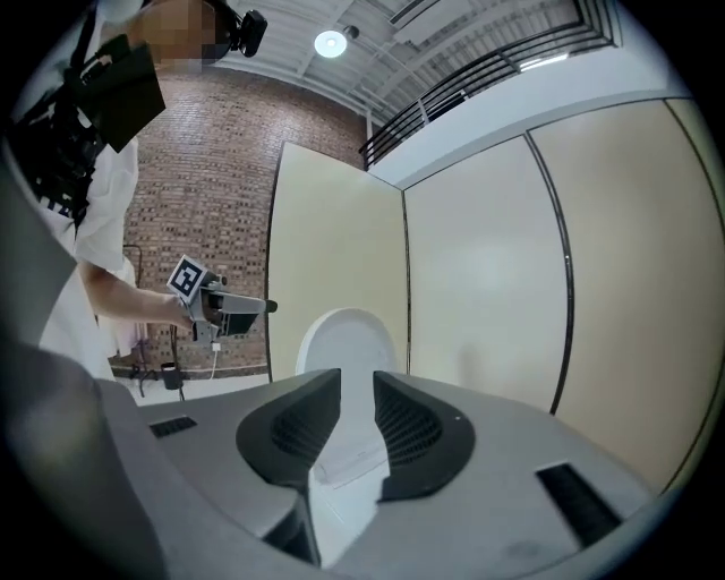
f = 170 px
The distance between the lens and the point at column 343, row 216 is 33.9 inches.
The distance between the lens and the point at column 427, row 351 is 38.8 inches.
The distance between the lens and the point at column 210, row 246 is 62.8 inches.
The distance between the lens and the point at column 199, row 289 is 8.8 inches.
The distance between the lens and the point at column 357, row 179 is 36.3 inches.
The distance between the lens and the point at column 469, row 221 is 30.7 inches.
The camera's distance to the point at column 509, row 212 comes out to 23.9 inches.
